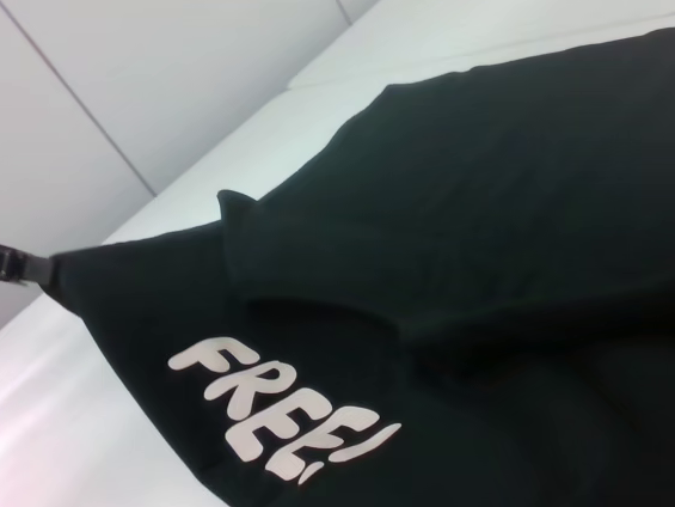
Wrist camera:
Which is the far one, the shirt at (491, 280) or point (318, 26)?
Point (318, 26).
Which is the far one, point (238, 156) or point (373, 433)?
Point (238, 156).
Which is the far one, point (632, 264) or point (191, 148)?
Point (191, 148).
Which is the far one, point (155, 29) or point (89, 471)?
Point (155, 29).
